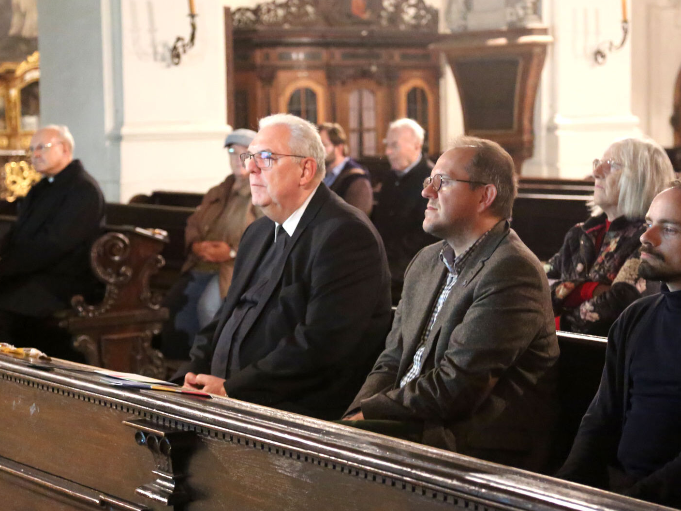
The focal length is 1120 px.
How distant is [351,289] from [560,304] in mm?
825

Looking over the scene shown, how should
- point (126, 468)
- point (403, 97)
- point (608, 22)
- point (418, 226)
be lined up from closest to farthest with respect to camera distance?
point (126, 468), point (418, 226), point (608, 22), point (403, 97)

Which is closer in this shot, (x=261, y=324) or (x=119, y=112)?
(x=261, y=324)

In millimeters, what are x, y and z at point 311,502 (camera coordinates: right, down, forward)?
(-59, 498, 2258)

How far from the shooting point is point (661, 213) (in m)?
2.55

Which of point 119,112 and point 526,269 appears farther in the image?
point 119,112

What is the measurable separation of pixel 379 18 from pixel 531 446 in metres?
10.8

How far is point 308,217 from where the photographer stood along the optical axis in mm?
3447

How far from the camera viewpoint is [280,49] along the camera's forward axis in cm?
1277

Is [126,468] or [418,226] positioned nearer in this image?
[126,468]

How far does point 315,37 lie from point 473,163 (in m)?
10.2

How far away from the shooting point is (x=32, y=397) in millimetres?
3043

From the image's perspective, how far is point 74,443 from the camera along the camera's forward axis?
288 cm

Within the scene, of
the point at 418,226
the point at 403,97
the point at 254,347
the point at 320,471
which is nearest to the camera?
the point at 320,471

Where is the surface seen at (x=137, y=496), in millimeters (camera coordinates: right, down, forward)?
(-480, 570, 2651)

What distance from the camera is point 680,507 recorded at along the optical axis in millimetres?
2346

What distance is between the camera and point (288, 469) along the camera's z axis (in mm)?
2311

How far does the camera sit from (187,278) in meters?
5.74

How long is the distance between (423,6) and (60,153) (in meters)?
8.51

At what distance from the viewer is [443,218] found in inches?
113

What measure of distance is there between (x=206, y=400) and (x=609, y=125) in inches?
382

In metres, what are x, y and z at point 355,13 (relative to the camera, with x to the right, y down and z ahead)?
(0.17, -2.81, 12.99)

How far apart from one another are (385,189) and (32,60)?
365 inches
